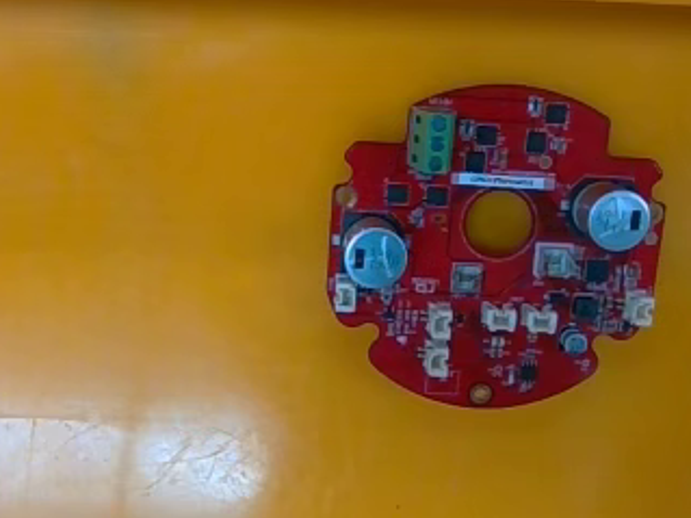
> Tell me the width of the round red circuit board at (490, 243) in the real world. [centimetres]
About 8.9 centimetres
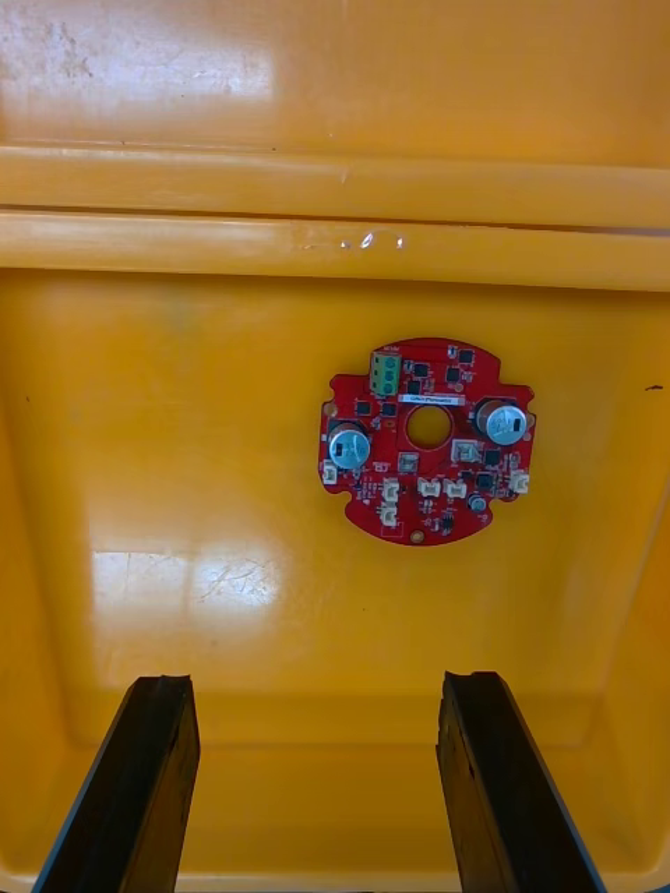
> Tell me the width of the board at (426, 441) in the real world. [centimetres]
About 9.0 centimetres
